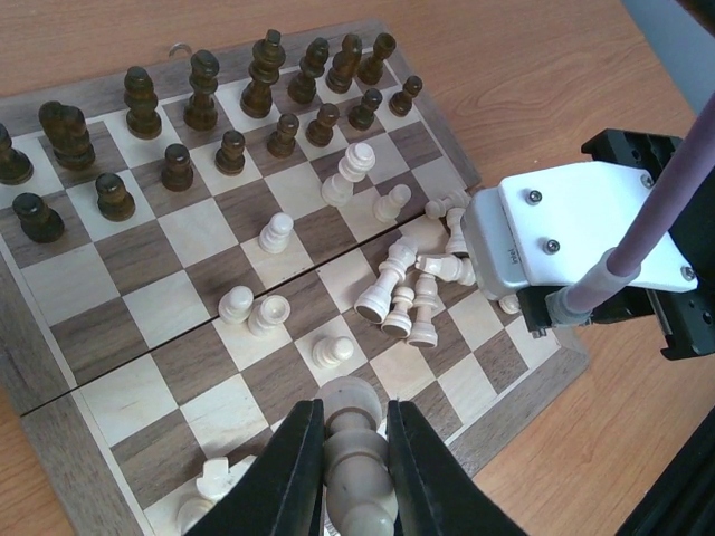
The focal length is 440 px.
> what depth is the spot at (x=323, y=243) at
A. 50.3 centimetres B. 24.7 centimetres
B
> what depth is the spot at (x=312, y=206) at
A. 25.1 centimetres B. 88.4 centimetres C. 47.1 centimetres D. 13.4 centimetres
A
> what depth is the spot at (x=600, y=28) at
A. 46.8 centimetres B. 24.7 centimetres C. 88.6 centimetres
A
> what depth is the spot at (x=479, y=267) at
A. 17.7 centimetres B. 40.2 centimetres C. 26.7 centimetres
A
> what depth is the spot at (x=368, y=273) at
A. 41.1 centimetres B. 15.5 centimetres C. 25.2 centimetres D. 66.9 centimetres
C
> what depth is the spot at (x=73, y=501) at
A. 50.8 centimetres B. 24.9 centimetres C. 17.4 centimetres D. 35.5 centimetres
C
